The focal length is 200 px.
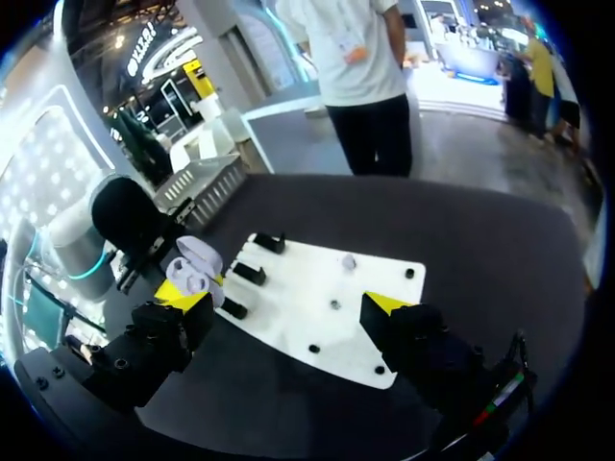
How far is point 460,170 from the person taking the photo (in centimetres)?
111.5

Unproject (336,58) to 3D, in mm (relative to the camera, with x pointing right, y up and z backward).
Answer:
(145, 587, -528)

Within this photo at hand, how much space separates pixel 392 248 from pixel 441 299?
3.99 inches

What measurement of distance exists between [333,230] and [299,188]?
14.9cm

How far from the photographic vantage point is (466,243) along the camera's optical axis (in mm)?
210

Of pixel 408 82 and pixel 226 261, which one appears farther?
pixel 408 82

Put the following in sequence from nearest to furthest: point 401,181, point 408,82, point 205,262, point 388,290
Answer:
1. point 205,262
2. point 388,290
3. point 401,181
4. point 408,82

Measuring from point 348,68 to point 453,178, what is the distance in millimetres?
1115

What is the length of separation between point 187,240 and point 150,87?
7.033 meters

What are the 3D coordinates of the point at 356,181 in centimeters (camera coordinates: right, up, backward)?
(11.9, 8.2, -37.9)

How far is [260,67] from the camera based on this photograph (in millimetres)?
2402

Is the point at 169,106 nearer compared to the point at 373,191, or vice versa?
the point at 373,191

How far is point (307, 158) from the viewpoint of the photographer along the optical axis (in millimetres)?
1863

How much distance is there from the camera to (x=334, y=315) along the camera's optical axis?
225 mm

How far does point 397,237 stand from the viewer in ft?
0.878

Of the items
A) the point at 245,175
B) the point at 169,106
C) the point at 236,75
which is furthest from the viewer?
the point at 169,106

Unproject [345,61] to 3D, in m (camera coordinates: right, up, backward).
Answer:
(0.173, 0.567, -0.527)

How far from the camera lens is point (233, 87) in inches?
100.03

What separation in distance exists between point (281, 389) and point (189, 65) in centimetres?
702.2

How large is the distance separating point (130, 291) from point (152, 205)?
0.454 metres

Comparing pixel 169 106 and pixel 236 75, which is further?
pixel 169 106

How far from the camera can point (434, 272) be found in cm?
21.1

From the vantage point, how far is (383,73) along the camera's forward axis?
522 mm
